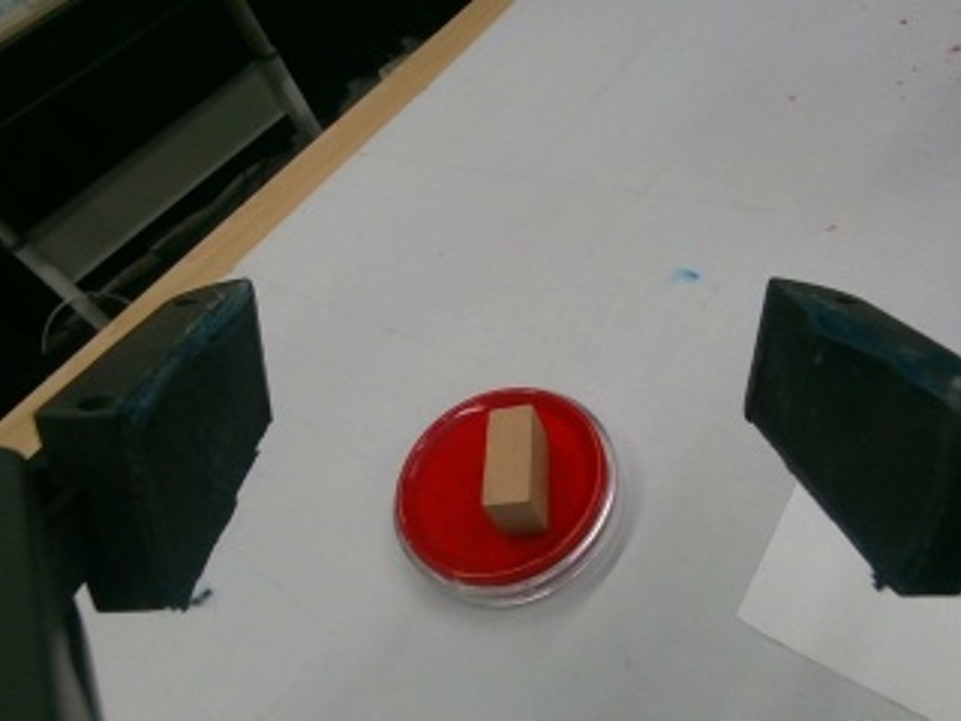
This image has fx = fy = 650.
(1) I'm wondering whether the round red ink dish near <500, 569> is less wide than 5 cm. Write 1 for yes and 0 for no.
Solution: 0
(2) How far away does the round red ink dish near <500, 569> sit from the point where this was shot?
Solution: 20.4 cm.
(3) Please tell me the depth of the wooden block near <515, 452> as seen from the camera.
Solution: 20.2 cm.
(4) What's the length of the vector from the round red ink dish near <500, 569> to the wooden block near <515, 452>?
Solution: 3.7 cm.
